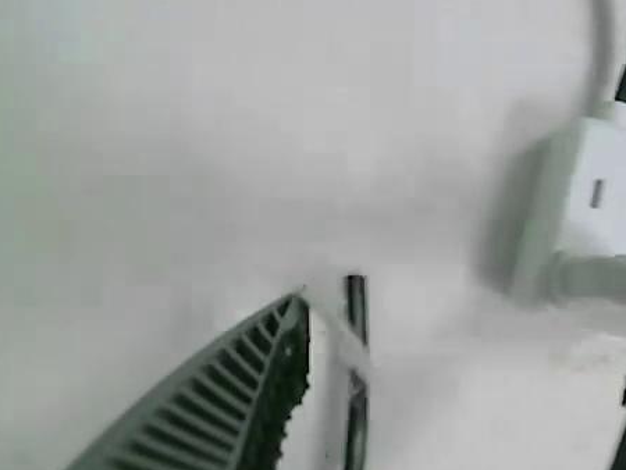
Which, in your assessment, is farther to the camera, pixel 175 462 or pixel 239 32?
pixel 239 32

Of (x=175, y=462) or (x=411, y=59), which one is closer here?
(x=175, y=462)

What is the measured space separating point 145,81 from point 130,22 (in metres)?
0.013

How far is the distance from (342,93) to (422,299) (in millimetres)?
52

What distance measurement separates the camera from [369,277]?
149 millimetres

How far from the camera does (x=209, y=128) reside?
14.3 cm

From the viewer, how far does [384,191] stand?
0.147 m

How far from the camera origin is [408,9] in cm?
14.2

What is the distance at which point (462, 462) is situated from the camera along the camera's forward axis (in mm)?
157

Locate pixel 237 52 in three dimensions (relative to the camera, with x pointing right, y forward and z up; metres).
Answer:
(-0.017, 0.140, 0.041)

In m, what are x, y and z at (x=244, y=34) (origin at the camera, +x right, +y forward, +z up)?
(-0.015, 0.140, 0.045)

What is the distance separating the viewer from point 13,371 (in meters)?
0.149

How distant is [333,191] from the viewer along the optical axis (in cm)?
14.6

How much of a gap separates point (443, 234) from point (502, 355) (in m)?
0.033

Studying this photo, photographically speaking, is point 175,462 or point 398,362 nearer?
point 175,462

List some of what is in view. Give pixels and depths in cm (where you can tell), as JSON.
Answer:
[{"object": "white plug", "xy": [614, 277], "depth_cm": 13.3}, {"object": "thin black wire", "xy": [351, 420]}, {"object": "white outlet socket", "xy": [593, 206], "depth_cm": 14.9}]

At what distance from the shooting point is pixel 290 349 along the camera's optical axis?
0.114 meters

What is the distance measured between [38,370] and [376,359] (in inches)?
3.05
